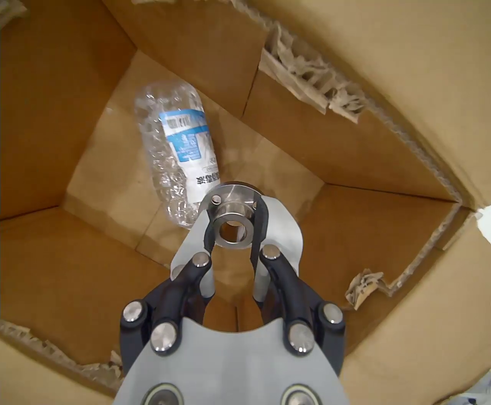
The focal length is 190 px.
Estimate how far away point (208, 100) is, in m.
0.224
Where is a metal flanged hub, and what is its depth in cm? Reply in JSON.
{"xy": [229, 204], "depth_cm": 12.3}
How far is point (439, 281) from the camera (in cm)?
11.5
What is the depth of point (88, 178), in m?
0.235
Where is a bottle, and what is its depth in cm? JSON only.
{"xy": [169, 113], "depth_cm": 17.4}
